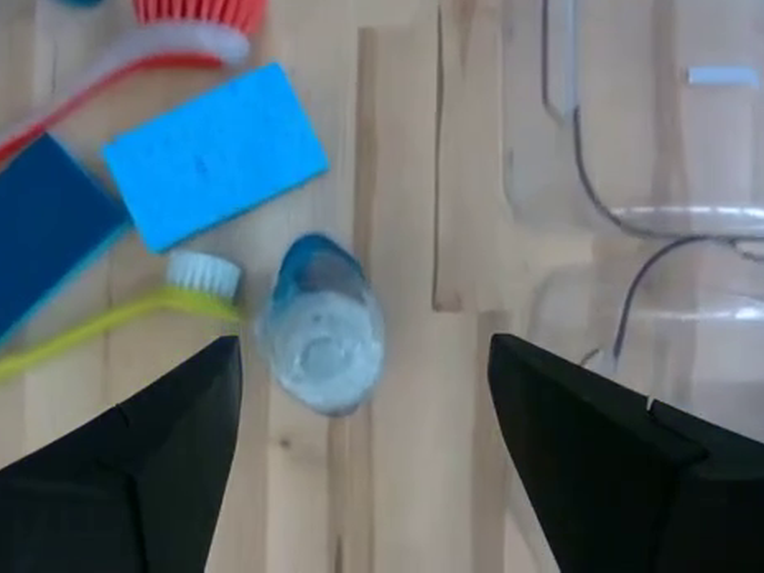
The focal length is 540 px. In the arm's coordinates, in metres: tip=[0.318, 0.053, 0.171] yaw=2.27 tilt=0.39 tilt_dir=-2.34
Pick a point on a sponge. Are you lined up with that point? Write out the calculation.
Sponge: pixel (216, 153)
Spot straight below the gripper: (375, 353)
Error right in the picture ≈ -0.076 m
Error up in the picture ≈ 0.086 m
Picture right, in the arm's axes = (cos(yaw), sin(yaw)) = (cos(2.27), sin(2.27)) = (-0.644, 0.765)
Picture up, in the arm's axes = (-sin(yaw), cos(yaw)) = (-0.765, -0.644)
Move = error right · picture right + error up · picture up = -0.076 · (-0.644, 0.765) + 0.086 · (-0.765, -0.644) = (-0.017, -0.114) m
Target = tip + move = (0.318, 0.053) + (-0.017, -0.114) = (0.301, -0.061) m
Distance to move = √((-0.017)² + (-0.114)²) = 0.115 m
Lined up (within 0.02 m)? 0.115 ≥ 0.02, so no
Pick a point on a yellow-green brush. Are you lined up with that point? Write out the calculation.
Yellow-green brush: pixel (65, 341)
Spot straight below the gripper: (375, 353)
Error right in the picture ≈ -0.157 m
Error up in the picture ≈ -0.013 m (measured in the arm's xy plane; from this camera angle, the point appears above the landing spot)
Picture right, in the arm's axes = (cos(yaw), sin(yaw)) = (cos(2.27), sin(2.27)) = (-0.644, 0.765)
Picture up, in the arm's axes = (-sin(yaw), cos(yaw)) = (-0.765, -0.644)
Move = error right · picture right + error up · picture up = -0.157 · (-0.644, 0.765) + (-0.013) · (-0.765, -0.644) = (0.111, -0.112) m
Target = tip + move = (0.318, 0.053) + (0.111, -0.112) = (0.429, -0.059) m
Distance to move = √(0.111² + (-0.112)²) = 0.158 m
Lined up (within 0.02 m)? 0.158 ≥ 0.02, so no
